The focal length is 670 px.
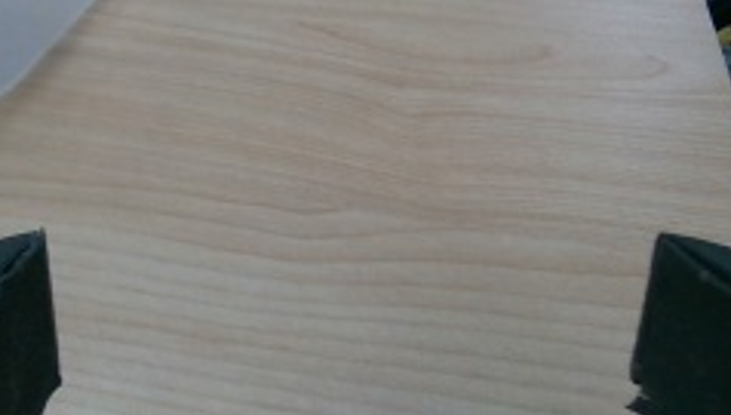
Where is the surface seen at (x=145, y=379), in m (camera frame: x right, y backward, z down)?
(-0.057, -0.166, 0.044)

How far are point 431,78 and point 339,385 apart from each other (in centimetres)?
12.9

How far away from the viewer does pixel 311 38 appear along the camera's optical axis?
0.266 m

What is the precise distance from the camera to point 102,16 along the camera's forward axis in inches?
10.61

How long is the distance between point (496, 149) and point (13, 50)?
183 millimetres

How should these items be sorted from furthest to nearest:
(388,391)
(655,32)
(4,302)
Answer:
(655,32) > (388,391) > (4,302)

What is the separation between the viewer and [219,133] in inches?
8.94

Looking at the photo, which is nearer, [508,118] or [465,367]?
[465,367]

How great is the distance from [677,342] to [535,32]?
0.676 feet

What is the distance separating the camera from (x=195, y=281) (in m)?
0.187

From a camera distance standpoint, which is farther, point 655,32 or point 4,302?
point 655,32

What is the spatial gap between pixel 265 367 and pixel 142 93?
121 mm

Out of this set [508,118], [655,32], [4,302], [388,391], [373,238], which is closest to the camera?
[4,302]

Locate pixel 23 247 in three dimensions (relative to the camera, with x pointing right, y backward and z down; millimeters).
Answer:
(-44, -81, 5)

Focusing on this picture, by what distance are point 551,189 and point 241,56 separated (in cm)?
12.4

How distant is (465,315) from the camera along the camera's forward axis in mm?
186

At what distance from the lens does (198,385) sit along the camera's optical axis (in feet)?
0.546

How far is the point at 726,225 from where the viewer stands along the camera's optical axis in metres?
0.214

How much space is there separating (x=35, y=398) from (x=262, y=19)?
0.713 feet

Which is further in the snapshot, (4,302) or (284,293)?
(284,293)

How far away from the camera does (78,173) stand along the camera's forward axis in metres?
0.211

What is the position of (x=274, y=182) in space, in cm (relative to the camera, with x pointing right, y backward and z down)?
(-3.0, -21.4, -0.8)

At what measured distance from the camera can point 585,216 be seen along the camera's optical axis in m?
0.213
